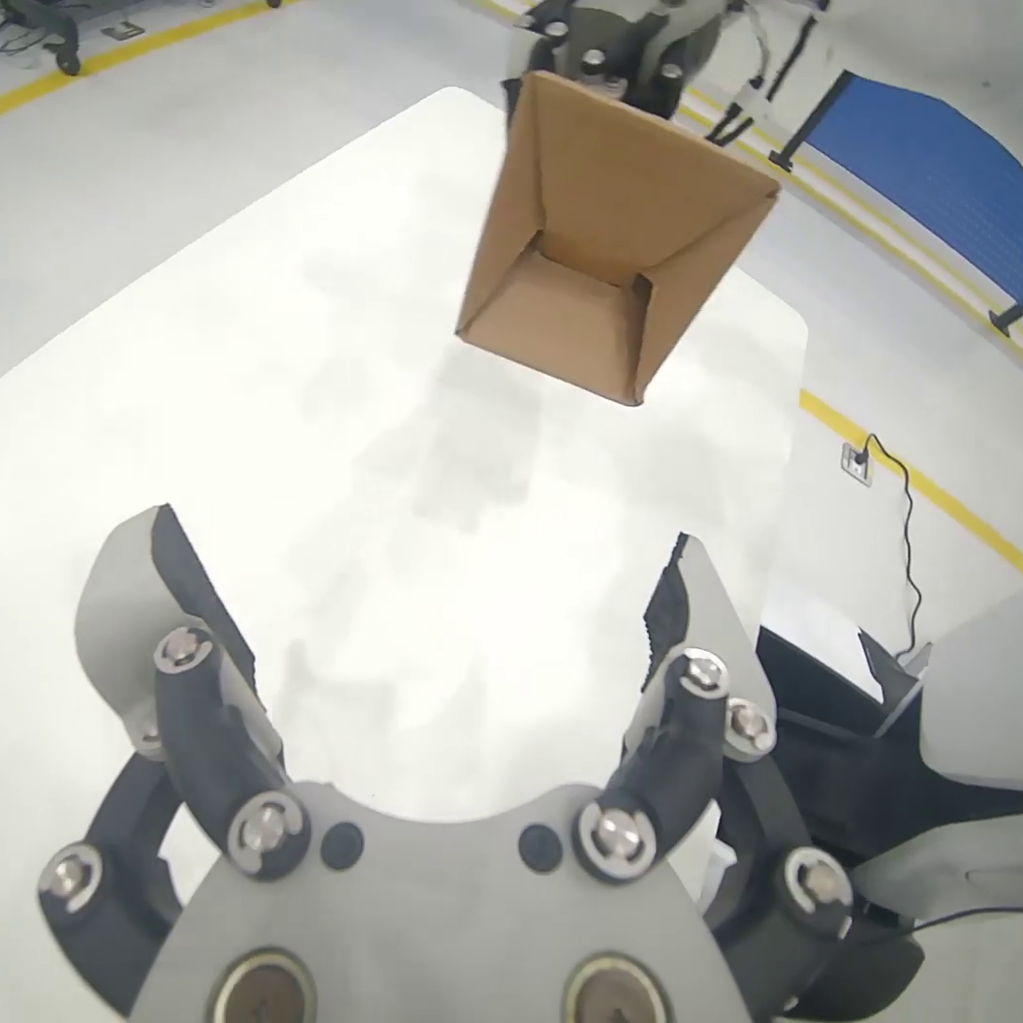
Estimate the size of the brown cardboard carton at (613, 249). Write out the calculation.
Actual size ≈ 7.8 cm
Opposite edges: (492, 201), (713, 289)
Size in pixels = √((713 − 492)² + (289 − 201)²) = 238 px
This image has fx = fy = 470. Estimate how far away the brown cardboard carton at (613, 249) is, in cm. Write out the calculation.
Depth = focal length × actual size / size in pixels = 470 × 7.8 / 238 = 15.4 cm
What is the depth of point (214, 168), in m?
1.294
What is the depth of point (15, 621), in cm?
24.5
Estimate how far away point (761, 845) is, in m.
0.066
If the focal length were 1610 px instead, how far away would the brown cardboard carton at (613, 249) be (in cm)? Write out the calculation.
Depth = focal length × actual size / size in pixels = 1610 × 7.8 / 238 = 52.8 cm
